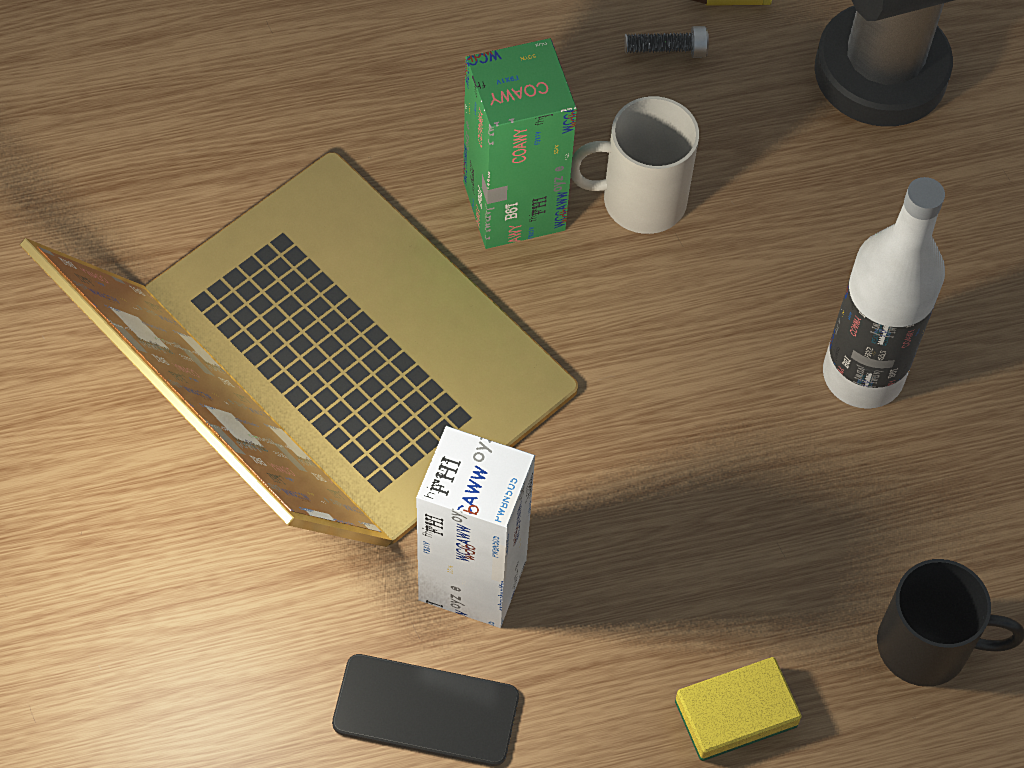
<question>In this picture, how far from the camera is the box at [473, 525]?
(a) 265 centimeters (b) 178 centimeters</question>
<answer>(b)</answer>
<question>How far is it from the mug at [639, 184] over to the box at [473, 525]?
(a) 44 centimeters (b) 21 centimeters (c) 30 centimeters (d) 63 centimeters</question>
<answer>(a)</answer>
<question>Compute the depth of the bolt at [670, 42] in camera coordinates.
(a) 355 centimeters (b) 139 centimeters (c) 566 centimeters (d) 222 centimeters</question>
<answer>(d)</answer>
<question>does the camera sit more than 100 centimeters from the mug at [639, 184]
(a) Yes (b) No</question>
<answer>(a)</answer>
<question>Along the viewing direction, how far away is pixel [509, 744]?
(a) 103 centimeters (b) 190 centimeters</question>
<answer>(b)</answer>
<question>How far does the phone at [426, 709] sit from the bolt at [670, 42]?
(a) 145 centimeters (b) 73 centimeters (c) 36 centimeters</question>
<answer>(b)</answer>
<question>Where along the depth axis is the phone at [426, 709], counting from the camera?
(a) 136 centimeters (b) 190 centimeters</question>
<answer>(b)</answer>
